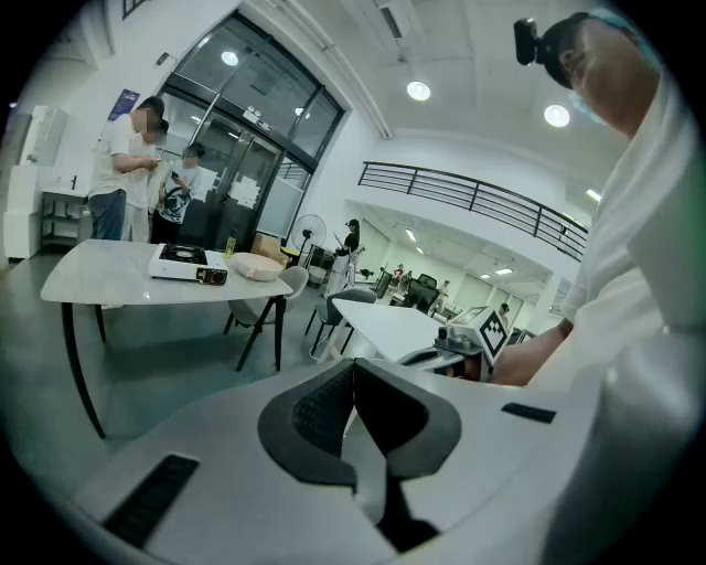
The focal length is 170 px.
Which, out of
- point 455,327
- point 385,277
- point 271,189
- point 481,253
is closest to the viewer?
point 455,327

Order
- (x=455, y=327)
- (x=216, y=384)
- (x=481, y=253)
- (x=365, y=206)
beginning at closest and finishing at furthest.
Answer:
(x=455, y=327), (x=216, y=384), (x=481, y=253), (x=365, y=206)

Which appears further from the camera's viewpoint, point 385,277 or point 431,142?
point 385,277

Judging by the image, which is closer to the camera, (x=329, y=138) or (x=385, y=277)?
(x=329, y=138)

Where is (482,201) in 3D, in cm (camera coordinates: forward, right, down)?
(282.0, 280.9, -171.6)

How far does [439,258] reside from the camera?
5.857m

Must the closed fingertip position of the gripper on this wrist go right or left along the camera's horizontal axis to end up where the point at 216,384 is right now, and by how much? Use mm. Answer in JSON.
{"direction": "left", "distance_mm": 878}

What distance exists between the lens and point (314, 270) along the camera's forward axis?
337.1cm

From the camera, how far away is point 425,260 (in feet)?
20.105

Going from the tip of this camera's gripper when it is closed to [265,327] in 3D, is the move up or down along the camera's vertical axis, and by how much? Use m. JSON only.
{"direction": "down", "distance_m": 0.425}

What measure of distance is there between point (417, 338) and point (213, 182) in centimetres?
356.5

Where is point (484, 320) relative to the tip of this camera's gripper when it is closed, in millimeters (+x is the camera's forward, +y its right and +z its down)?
(96, 191, 5)

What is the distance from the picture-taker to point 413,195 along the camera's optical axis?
140.23 inches

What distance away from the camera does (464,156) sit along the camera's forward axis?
115.20 inches

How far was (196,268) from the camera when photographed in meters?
0.527

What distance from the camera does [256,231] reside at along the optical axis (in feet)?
10.302

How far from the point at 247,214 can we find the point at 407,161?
398.0cm

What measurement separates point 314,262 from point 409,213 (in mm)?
2460

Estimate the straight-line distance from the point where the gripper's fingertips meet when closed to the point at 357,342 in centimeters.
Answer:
217.3

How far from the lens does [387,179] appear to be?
3896 millimetres

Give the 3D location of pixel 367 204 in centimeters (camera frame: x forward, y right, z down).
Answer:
(418.4, 44.5, -204.4)

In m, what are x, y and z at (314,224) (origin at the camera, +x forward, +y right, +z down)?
(3.127, -0.707, -1.116)

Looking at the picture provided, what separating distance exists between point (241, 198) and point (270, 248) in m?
1.128

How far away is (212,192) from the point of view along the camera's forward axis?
2132 millimetres

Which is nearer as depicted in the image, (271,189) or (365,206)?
(271,189)

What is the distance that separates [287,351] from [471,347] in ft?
5.249

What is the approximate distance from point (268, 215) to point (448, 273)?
236.86 inches
